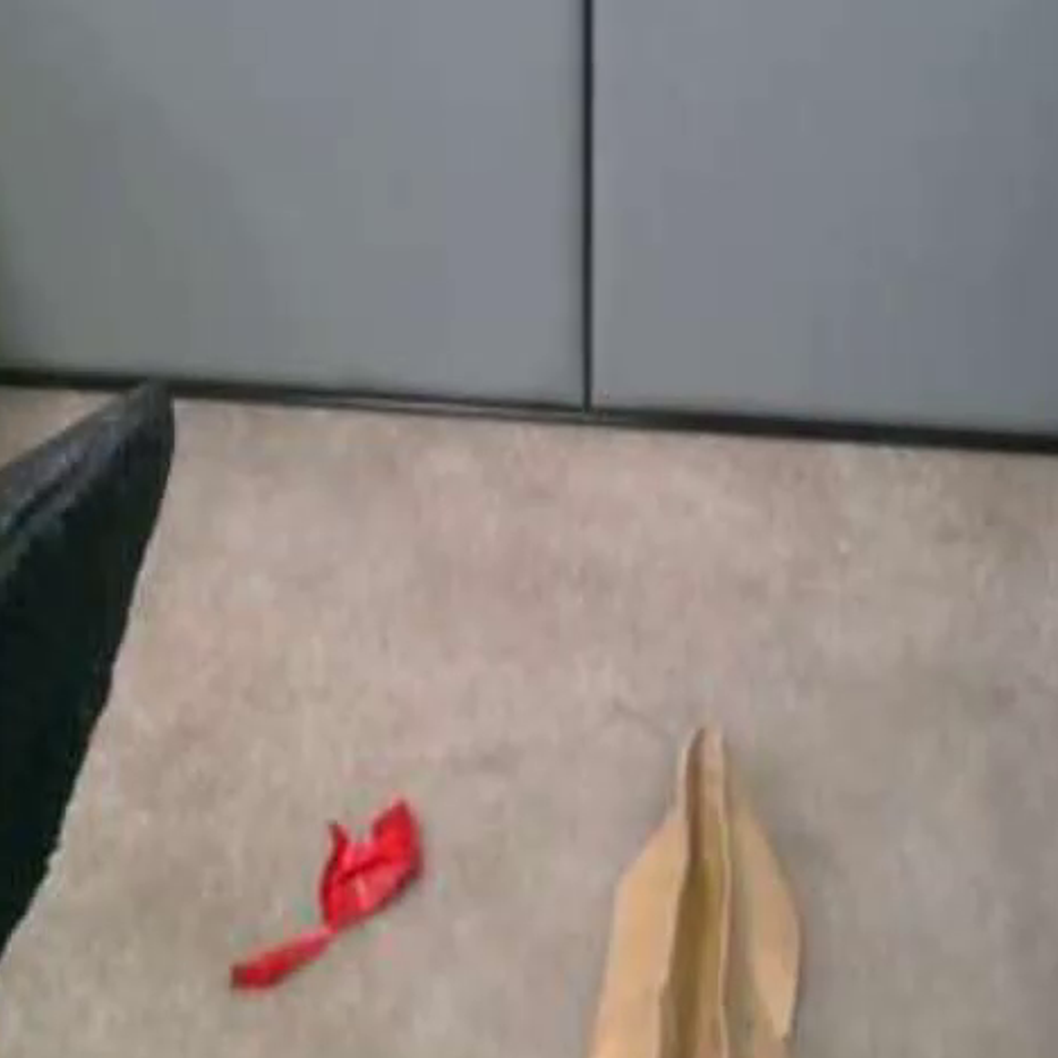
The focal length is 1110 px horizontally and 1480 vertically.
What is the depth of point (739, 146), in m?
0.804
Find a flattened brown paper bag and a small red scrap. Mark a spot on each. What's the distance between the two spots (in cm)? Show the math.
Flattened brown paper bag: at (701, 957), depth ≈ 54.6 cm
Small red scrap: at (340, 891), depth ≈ 59.0 cm
Gap across the image ≈ 18.8 cm
Depth gap = 59.0 - 54.6 = 4.4 cm
Distance = √(gap across the image² + depth gap²) = √(18.8² + 4.4²) = 19.3 cm
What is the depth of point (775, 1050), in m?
0.514
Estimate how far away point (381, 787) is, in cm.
64.5
